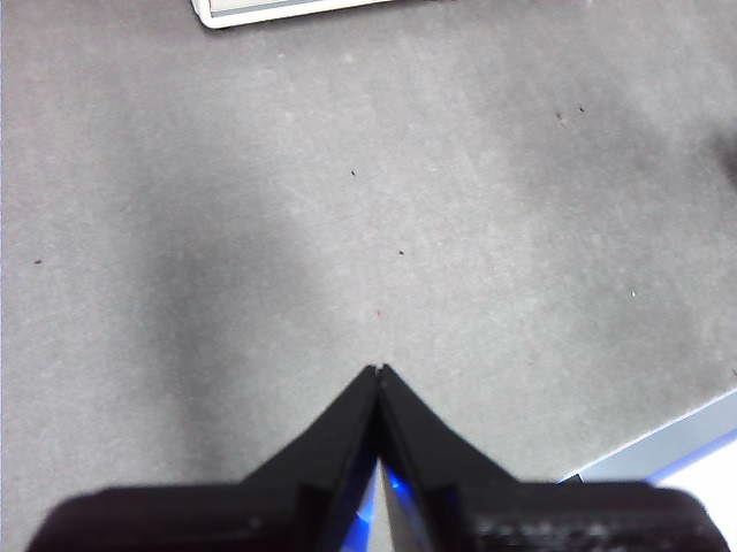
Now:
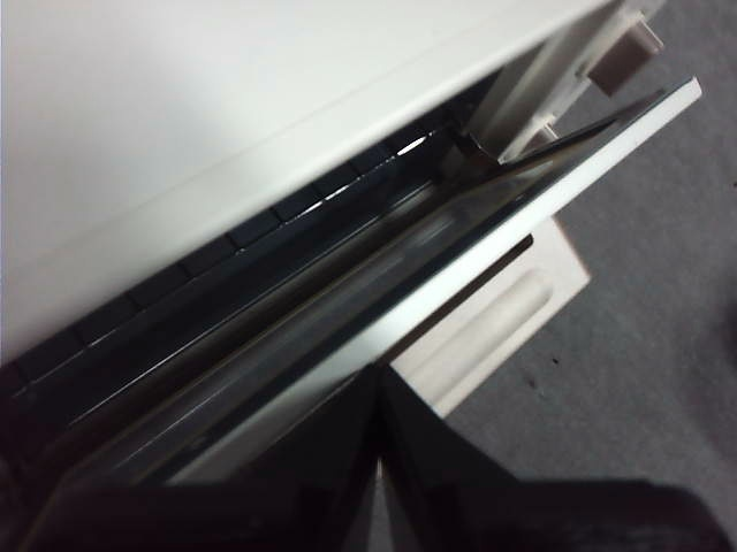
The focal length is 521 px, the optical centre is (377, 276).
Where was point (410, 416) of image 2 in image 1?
on the gripper
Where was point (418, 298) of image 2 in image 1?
out of view
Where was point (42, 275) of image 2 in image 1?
out of view
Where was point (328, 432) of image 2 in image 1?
on the gripper
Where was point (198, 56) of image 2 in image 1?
out of view
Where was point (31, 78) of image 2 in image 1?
out of view
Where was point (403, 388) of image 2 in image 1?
on the gripper
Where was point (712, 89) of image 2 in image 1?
out of view
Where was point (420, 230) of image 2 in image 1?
out of view
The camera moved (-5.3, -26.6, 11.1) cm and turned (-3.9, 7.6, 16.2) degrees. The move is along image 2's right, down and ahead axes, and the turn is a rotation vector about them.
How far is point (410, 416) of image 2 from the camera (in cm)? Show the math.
Same point in image 1: it moves with the camera, so can't triangulate
Depth ≈ 10.0 cm
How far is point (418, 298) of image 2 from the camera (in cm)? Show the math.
Same point in image 1: out of view, so can't triangulate
Depth ≈ 12.4 cm
